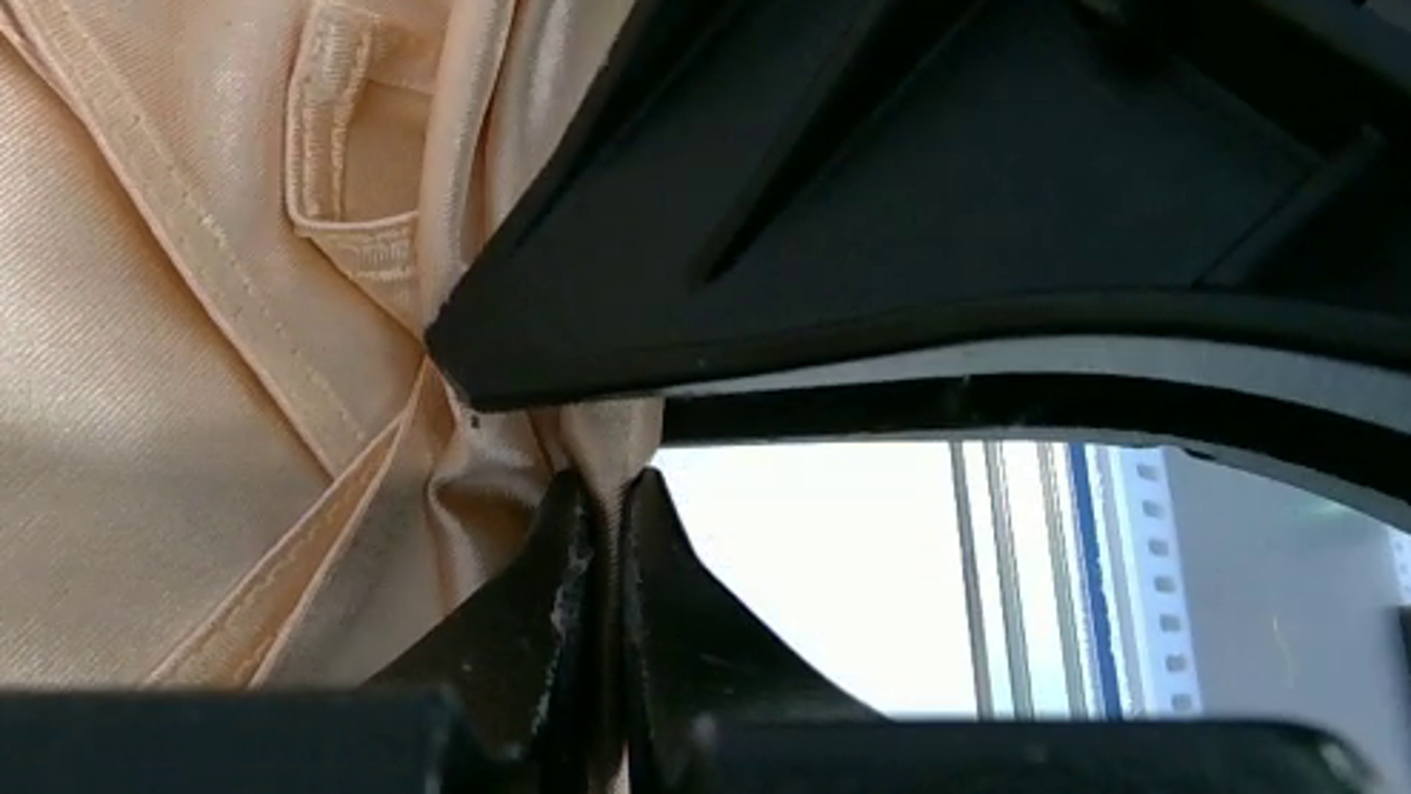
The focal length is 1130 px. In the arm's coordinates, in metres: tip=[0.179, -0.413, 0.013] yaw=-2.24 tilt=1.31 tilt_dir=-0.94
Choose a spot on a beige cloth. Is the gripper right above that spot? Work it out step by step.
Beige cloth: pixel (149, 9)
Spot straight below the gripper: (600, 496)
Error right in the picture ≈ -0.063 m
Error up in the picture ≈ 0.050 m
Picture right, in the arm's axes = (cos(yaw), sin(yaw)) = (cos(-2.24), sin(-2.24)) = (-0.620, -0.784)
Picture up, in the arm's axes = (-sin(yaw), cos(yaw)) = (0.784, -0.620)
Move = error right × picture right + error up × picture up = -0.063 × (-0.620, -0.784) + 0.050 × (0.784, -0.620) = (0.078, 0.018) m
Goal = tip + move = (0.179, -0.413) + (0.078, 0.018) = (0.257, -0.395) m
Distance to move = √(0.078² + 0.018²) = 0.080 m
Lined up (within 0.02 m)? 0.080 ≥ 0.02, so no
